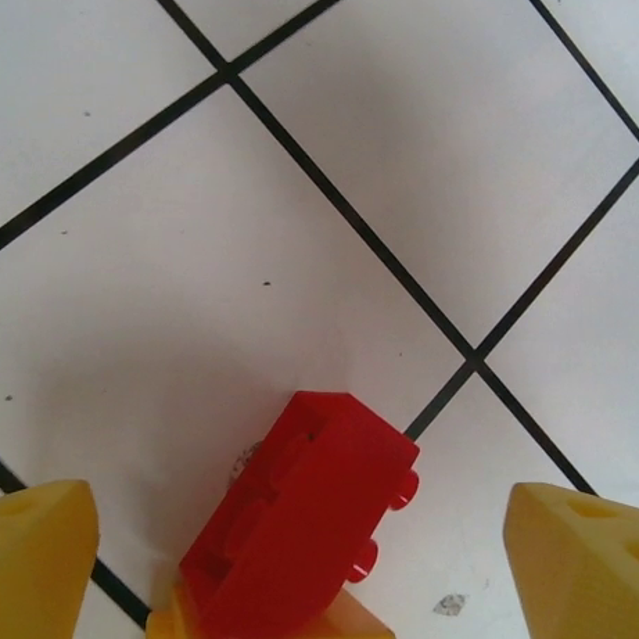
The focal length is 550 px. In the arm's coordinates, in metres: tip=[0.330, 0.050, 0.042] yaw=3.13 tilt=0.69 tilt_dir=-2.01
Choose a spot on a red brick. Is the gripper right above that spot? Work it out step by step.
Red brick: at (301, 523)
Where the gripper would land: (289, 502)
Gap right in the picture ≈ 0.002 m
Gap up in the picture ≈ -0.004 m
Picture right, in the arm's axes = (cos(yaw), sin(yaw)) = (cos(3.13), sin(3.13)) = (-1.000, 0.012)
Picture up, in the arm's axes = (-sin(yaw), cos(yaw)) = (-0.012, -1.000)
Move = gap right × picture right + gap up × picture up = 0.002 × (-1.000, 0.012) + (-0.004) × (-0.012, -1.000) = (-0.002, 0.004) m
Goal = tip + move = (0.330, 0.050) + (-0.002, 0.004) = (0.328, 0.054) m
Distance to move = √((-0.002)² + 0.004²) = 0.004 m
Lined up (within 0.02 m)? 0.004 < 0.02, so yes
